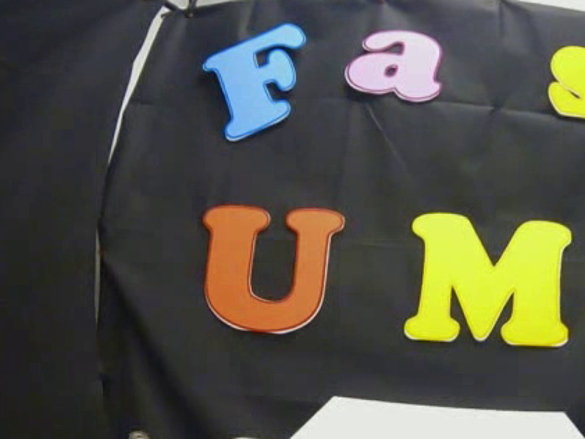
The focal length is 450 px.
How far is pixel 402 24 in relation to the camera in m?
1.035

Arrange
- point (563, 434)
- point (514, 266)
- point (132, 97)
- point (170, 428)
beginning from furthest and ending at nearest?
point (132, 97)
point (170, 428)
point (514, 266)
point (563, 434)

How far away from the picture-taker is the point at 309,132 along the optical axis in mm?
1017

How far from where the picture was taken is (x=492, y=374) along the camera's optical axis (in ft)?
2.488

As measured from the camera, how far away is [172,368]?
96.1 cm

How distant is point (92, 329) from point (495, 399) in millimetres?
952

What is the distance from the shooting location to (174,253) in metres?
1.036

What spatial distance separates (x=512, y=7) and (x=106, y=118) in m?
1.088

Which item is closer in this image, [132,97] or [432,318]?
[432,318]

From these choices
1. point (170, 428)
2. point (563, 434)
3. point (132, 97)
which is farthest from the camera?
point (132, 97)

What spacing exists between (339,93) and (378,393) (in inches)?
30.43

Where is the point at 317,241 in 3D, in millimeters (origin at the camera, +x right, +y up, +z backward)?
(53, -52, -947)

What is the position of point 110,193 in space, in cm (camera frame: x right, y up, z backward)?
(-48.4, 9.5, -110.4)

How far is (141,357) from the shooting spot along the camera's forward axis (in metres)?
1.005

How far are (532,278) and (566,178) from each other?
270mm

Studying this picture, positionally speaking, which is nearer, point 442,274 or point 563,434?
point 563,434

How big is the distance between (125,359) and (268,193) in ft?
1.900

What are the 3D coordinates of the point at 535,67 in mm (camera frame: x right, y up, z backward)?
(544, 452, -907)

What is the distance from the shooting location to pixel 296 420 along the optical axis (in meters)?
0.864

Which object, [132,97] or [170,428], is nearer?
[170,428]

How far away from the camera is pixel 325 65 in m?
1.055

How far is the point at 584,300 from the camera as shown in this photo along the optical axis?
0.746 metres

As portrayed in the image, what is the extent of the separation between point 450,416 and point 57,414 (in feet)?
2.912
